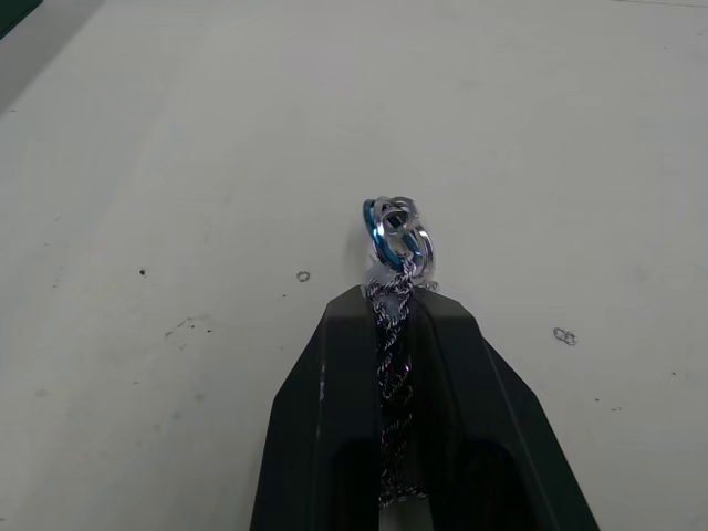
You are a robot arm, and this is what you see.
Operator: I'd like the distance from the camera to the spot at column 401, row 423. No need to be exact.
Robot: 80 millimeters.
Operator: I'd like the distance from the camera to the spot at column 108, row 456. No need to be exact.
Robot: 80 millimeters.
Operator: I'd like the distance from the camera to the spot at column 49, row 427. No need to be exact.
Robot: 83 millimeters.
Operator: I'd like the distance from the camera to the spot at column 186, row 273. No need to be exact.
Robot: 105 millimeters.
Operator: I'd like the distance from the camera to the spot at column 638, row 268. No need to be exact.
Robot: 111 millimeters.
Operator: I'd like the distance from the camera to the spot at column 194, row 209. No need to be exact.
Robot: 117 millimeters.
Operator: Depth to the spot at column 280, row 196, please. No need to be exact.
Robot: 120 millimeters.
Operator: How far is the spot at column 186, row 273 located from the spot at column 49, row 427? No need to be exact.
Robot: 41 millimeters.
